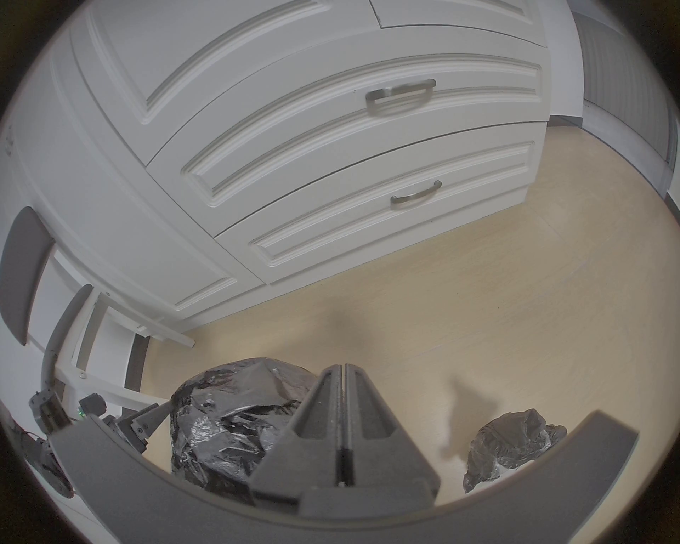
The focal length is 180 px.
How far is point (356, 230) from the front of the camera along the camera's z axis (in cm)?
38.0

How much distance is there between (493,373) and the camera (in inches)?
9.58

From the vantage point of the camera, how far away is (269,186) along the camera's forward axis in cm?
27.1

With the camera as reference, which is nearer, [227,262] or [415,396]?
[415,396]

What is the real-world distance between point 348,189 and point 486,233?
0.384 metres

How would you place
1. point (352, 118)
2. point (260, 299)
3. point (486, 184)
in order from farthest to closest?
point (260, 299) → point (486, 184) → point (352, 118)

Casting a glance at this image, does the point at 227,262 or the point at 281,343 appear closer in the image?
the point at 227,262

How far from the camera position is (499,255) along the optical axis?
355 mm

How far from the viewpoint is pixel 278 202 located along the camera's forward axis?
0.296m

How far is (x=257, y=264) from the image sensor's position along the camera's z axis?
0.399 metres

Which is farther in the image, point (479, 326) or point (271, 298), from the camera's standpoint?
point (271, 298)

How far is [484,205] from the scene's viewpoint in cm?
38.6

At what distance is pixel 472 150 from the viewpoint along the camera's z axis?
0.864ft

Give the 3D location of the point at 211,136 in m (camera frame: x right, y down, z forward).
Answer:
(-0.182, -0.191, 0.187)

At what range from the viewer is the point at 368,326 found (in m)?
0.390

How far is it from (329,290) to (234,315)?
1.146 feet

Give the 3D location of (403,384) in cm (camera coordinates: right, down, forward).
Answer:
(11.9, 20.9, 29.9)

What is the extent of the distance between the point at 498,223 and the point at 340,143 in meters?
0.465

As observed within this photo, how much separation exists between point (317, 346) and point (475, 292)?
0.373 m

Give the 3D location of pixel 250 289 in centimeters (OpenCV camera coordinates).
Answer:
(-24.1, 4.5, 46.1)

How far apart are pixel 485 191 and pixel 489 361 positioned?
14.64 inches

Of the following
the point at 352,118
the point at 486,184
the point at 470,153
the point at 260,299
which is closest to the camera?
the point at 352,118

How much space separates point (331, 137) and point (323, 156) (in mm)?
32
